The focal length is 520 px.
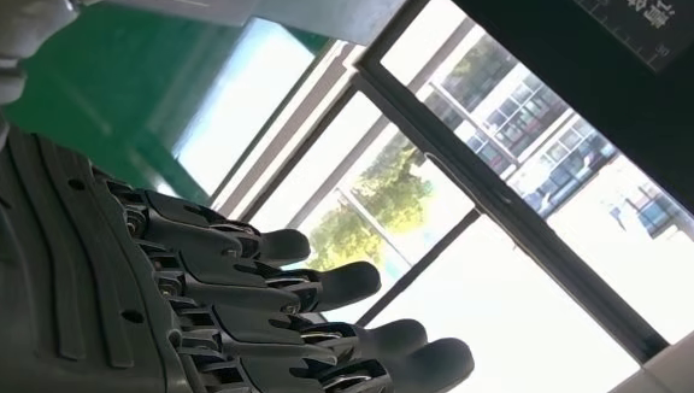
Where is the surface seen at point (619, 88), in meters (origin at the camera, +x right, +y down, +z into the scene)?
(0.177, -0.070, 0.327)

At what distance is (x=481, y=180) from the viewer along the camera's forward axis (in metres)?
2.175

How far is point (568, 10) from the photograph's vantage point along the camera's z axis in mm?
332

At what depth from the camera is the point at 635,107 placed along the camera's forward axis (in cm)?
32.6

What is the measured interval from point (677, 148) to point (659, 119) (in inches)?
0.84

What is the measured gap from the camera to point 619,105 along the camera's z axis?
1.080 ft

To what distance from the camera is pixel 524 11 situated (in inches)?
13.49

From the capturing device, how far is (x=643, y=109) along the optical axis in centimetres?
32.4

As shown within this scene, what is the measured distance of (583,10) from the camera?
0.328 meters

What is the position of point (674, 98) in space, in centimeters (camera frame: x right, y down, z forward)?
(20.5, -6.2, 31.7)

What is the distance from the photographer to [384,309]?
2.476 meters

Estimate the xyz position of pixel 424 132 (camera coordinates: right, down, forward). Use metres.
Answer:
(0.339, -0.281, 2.238)

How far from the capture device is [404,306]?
2.436 m
